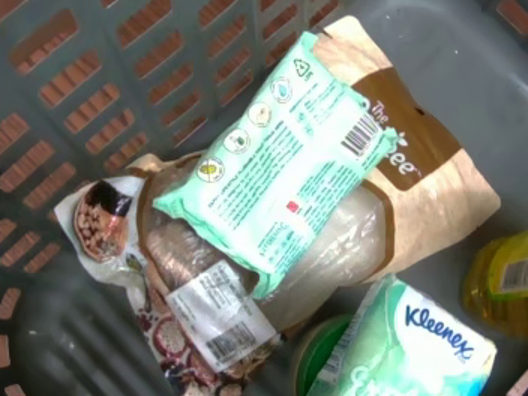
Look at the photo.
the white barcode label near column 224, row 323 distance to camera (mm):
253
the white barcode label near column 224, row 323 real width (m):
0.037
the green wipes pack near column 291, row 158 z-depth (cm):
24.9
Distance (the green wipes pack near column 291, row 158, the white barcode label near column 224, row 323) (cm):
9.2
